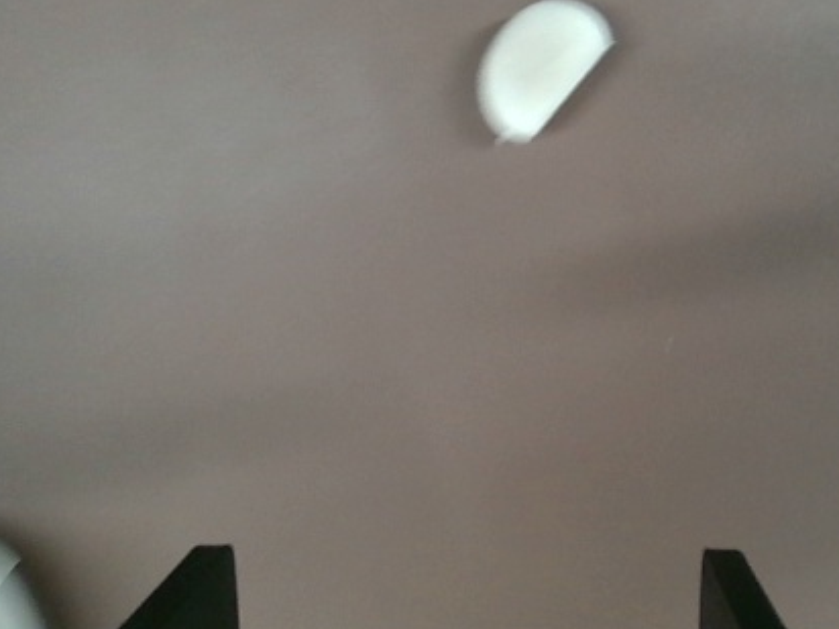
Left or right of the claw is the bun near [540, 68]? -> right
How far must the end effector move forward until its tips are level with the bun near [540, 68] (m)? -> 0.195 meters
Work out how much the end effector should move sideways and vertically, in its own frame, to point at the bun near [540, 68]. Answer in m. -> right 0.020 meters and up 0.146 meters
